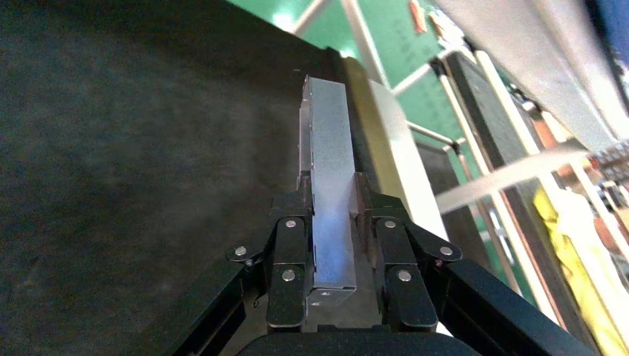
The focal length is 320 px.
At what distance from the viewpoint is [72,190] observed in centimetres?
18.9

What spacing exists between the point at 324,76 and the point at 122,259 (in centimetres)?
32.3

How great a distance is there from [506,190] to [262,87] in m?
0.816

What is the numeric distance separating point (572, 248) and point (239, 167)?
86.8 centimetres

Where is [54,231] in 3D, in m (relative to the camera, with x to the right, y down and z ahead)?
(-0.144, 0.028, 0.176)

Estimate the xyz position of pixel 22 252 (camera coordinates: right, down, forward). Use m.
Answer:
(-0.151, 0.036, 0.165)

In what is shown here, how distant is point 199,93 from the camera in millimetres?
280

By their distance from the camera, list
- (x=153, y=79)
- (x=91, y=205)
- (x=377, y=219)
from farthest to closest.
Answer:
1. (x=153, y=79)
2. (x=91, y=205)
3. (x=377, y=219)

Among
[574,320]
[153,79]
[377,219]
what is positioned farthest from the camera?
[574,320]

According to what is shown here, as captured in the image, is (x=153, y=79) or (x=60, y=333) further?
(x=153, y=79)

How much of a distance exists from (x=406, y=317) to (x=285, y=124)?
0.276 metres

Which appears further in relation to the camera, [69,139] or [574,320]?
[574,320]

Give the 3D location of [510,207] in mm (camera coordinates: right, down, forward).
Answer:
(523, 68, 858)

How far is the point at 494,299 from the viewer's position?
8.9cm

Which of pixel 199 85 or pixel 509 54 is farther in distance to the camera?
pixel 199 85

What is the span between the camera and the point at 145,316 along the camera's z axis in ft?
0.624

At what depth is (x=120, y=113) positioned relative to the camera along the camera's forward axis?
0.227 metres

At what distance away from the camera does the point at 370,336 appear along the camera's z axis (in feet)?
0.243

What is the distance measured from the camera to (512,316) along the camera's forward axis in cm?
8.3

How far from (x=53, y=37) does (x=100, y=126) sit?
7.0cm

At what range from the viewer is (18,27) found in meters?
0.207

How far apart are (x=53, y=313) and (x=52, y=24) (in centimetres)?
19.2

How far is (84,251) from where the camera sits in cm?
18.2
